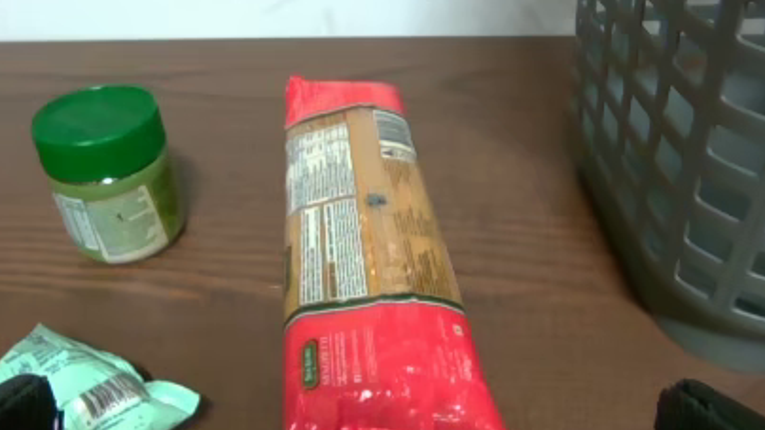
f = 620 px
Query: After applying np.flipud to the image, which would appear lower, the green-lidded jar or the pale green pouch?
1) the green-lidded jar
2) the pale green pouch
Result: 1
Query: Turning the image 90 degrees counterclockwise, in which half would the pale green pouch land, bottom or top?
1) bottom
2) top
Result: 1
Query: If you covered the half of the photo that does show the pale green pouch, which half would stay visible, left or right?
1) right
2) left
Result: 1
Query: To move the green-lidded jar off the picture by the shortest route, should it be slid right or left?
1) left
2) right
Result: 1
